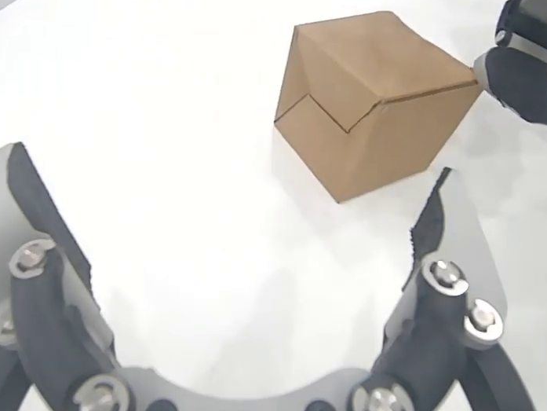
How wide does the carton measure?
0.119m
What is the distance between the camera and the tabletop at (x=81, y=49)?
0.333m
